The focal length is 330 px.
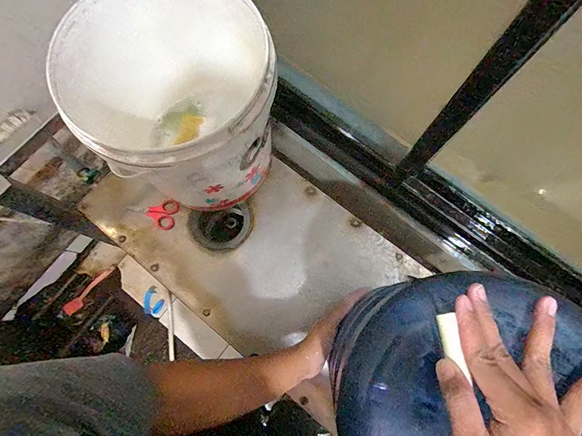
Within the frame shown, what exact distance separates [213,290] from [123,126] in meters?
0.379

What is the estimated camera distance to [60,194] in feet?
3.604

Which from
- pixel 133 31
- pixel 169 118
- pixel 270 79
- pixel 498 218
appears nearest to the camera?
pixel 270 79

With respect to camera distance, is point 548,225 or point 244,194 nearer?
point 244,194

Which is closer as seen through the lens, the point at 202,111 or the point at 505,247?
the point at 505,247

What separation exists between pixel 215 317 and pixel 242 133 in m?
0.390

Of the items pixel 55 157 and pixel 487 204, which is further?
pixel 55 157

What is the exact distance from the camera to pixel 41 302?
1.358 meters

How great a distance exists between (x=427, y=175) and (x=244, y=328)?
0.482 metres

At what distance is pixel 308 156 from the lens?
0.737m

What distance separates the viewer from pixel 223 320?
2.168 feet

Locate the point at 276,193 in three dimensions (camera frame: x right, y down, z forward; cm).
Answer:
(-3.1, -5.2, 72.4)

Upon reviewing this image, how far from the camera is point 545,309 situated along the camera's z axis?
27.0cm

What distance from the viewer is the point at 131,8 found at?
0.529 meters

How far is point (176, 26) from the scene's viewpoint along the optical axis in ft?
1.930

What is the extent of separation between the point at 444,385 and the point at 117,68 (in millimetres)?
665

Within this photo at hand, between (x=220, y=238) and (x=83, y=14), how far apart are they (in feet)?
1.424

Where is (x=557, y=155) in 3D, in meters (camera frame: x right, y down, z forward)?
(0.600, -0.140, 0.745)

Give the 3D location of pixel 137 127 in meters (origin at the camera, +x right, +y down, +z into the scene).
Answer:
(-0.320, -0.188, 0.692)

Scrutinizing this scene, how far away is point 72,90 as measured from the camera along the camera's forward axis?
540mm

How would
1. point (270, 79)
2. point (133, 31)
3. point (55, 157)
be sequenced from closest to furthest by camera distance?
1. point (270, 79)
2. point (133, 31)
3. point (55, 157)

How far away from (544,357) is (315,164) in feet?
1.828

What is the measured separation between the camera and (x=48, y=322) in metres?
1.395
